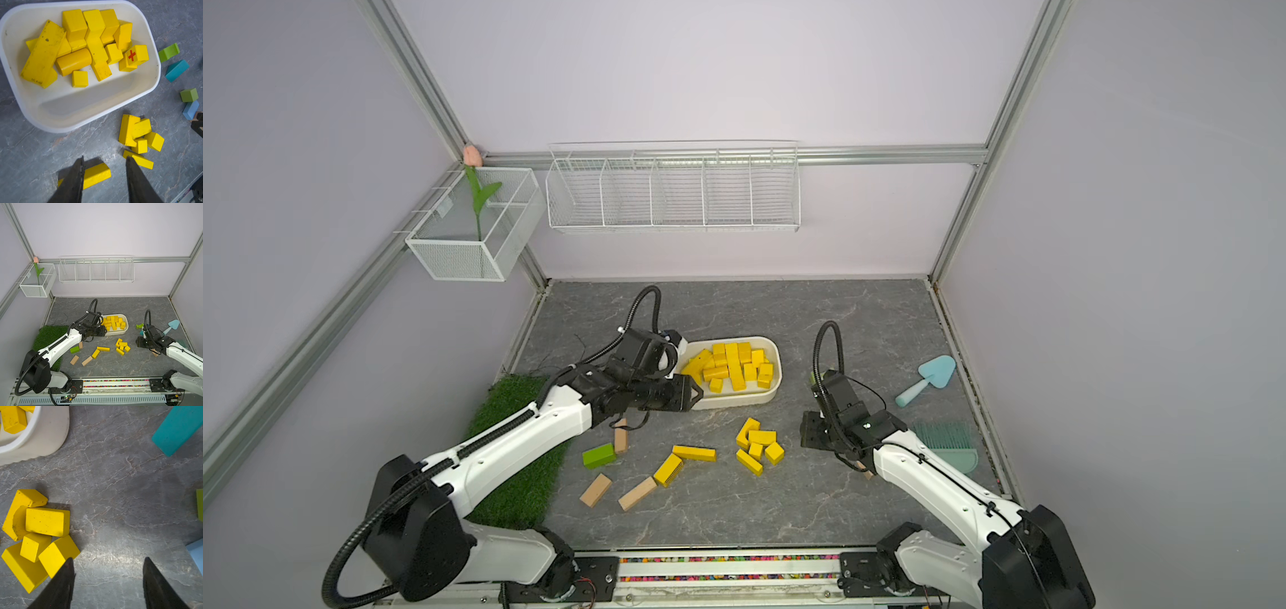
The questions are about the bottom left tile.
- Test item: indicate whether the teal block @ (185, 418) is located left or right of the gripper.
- Right
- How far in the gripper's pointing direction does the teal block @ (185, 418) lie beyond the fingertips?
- 2.9in
